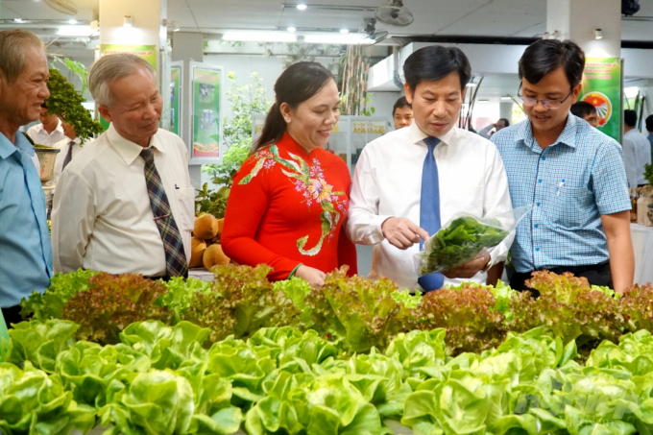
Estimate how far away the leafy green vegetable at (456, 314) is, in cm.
133.5
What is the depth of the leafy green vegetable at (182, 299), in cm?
154.5
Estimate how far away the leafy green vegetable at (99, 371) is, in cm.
107.6
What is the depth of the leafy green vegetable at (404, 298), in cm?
161.1
